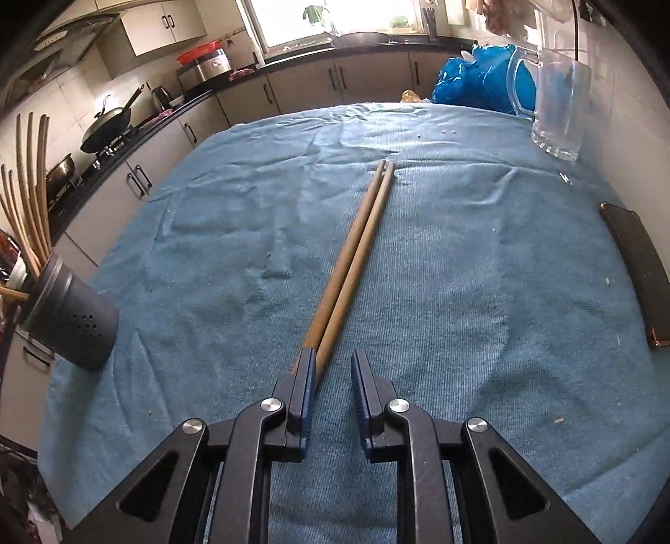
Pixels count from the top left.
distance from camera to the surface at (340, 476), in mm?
Around 97 mm.
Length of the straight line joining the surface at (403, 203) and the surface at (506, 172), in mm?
Around 125 mm.
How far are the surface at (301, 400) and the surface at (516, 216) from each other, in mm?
Around 200 mm.
